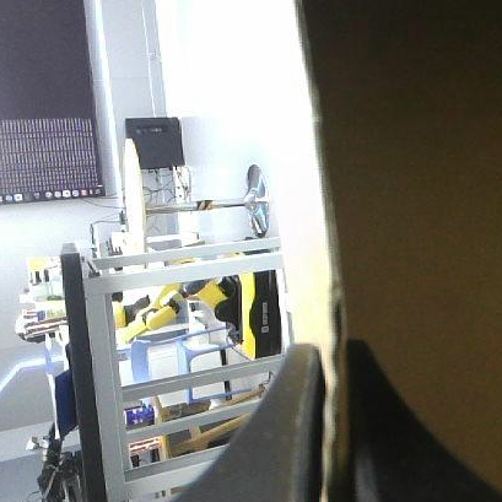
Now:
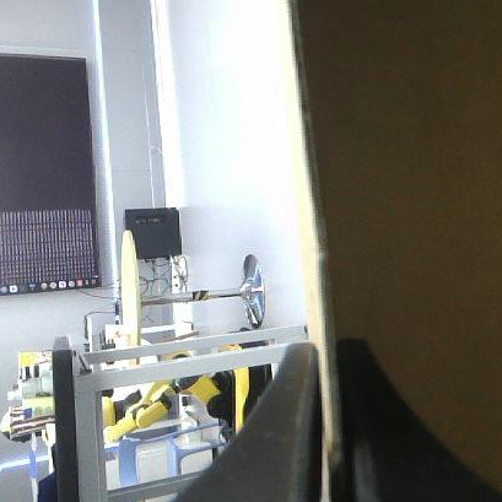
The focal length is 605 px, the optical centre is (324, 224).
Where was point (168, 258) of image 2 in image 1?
[171, 168]
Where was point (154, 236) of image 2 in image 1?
[155, 146]
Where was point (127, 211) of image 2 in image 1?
[127, 120]
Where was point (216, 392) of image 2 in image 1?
[223, 297]
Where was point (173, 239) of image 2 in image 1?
[175, 149]
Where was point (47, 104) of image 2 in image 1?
[40, 7]
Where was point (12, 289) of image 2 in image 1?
[17, 197]
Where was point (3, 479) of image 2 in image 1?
[21, 377]
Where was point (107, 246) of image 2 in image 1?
[109, 155]
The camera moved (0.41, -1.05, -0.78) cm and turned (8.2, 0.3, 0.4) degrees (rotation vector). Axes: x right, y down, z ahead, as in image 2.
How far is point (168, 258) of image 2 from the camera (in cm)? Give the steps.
In image 1: (171, 168)
Lens distortion: small
With the camera's turn undone = (171, 168) rotated by (-8.2, -0.3, -0.4) degrees = (168, 256)
Parallax in y = 256 − 258 = -2 px, too small to triangulate
Depth by eye ≈ 464.0 cm
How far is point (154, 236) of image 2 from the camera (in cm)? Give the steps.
In image 1: (155, 146)
Lens distortion: small
With the camera's turn undone = (155, 146) rotated by (-8.2, -0.3, -0.4) degrees = (153, 234)
Parallax in y = 234 − 236 = -2 px, too small to triangulate
Depth by eye ≈ 461.0 cm
